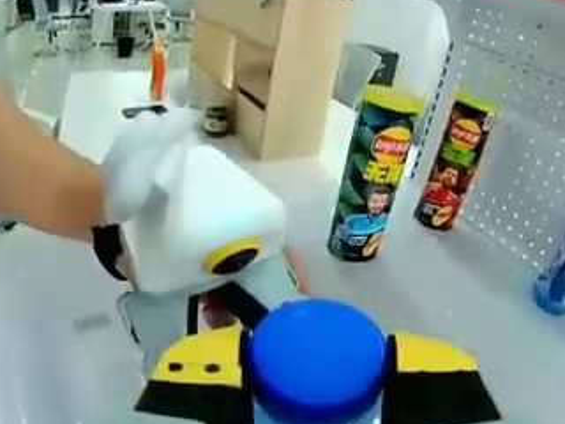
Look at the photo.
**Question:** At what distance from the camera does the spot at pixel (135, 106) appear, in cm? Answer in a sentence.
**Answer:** The range from the camera to the spot at pixel (135, 106) is 122.8 centimetres.

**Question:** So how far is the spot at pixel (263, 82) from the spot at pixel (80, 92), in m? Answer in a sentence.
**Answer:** The direct distance between the spot at pixel (263, 82) and the spot at pixel (80, 92) works out to 0.864 metres.

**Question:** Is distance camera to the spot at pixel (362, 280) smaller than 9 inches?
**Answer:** No.

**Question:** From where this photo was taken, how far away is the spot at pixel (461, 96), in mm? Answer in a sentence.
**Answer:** Relative to the camera, the spot at pixel (461, 96) sits at a depth of 456 millimetres.

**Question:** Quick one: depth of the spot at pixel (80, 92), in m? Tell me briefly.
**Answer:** The depth of the spot at pixel (80, 92) is 1.293 metres.

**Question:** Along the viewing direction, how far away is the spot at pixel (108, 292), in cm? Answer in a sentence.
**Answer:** The camera sees the spot at pixel (108, 292) at a depth of 39.8 centimetres.

